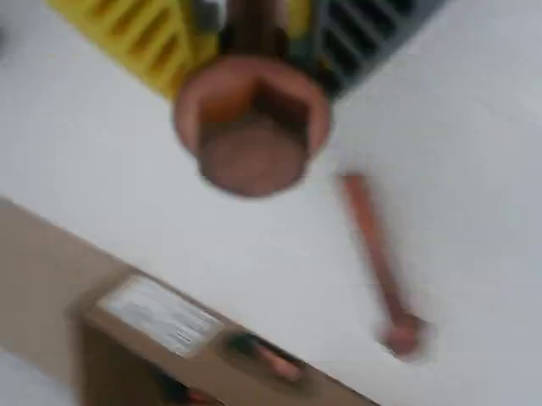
(1) How far away from the viewer does the spot at pixel [83, 392] sit?
Solution: 212 millimetres
(2) Estimate the camera's range to the spot at pixel [13, 215].
Solution: 261 millimetres
(3) How much deeper does the spot at pixel [40, 227] sit in the image than the spot at pixel [24, 339]?
Solution: 48 millimetres
(4) Estimate, in the real 3D scene, the distance from the spot at pixel [24, 339] to the spot at pixel [13, 215].
Solution: 88 millimetres
(5) Measure the straight-line distance from the spot at pixel [40, 227] to the spot at pixel [62, 297].
Solution: 55 millimetres
(6) depth of the spot at pixel [62, 297]
Solution: 238 millimetres
